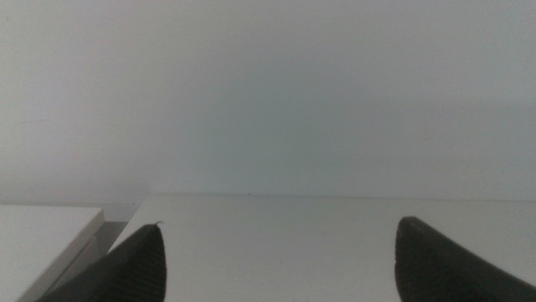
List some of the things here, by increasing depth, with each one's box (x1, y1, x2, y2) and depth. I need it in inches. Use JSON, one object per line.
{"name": "white cabinet", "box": [0, 206, 104, 302], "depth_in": 19.6}
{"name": "white cabinet", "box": [116, 195, 536, 302], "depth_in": 19.9}

